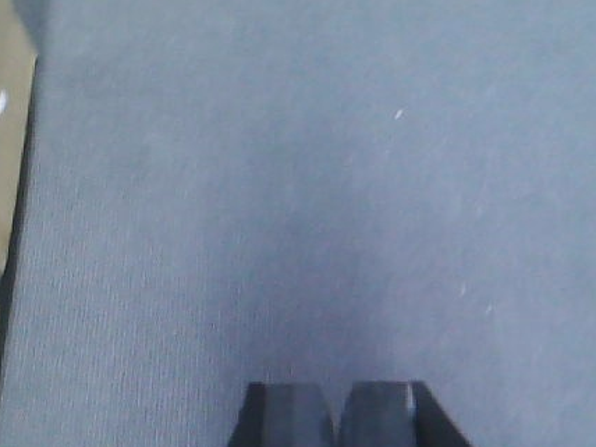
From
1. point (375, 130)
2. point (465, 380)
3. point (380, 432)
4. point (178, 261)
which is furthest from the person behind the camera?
point (375, 130)

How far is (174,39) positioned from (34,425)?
238 millimetres

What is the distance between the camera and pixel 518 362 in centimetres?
34.8

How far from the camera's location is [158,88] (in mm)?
419

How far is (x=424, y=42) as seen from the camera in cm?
43.7

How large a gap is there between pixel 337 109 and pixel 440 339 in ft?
0.495

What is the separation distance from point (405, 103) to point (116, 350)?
21.7cm

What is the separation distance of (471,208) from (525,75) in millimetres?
102

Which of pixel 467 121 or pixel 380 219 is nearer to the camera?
pixel 380 219

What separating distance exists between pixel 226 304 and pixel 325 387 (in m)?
0.067

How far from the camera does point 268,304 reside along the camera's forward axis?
360 mm

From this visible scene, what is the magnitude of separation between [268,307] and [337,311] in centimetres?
3.6

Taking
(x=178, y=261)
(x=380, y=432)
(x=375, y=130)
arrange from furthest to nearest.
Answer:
(x=375, y=130) → (x=178, y=261) → (x=380, y=432)

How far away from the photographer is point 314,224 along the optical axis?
1.248 feet

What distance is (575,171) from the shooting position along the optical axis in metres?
0.398

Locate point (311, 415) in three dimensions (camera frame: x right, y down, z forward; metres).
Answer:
(0.002, 0.029, 0.102)

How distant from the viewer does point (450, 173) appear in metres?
0.396

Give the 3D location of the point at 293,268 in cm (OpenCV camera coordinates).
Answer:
(-0.3, 2.4, 36.9)

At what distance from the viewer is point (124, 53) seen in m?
0.430

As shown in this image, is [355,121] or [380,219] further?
[355,121]

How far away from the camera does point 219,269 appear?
0.368m

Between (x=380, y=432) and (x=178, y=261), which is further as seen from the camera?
(x=178, y=261)

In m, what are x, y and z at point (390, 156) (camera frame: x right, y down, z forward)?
(0.054, -0.039, 0.400)
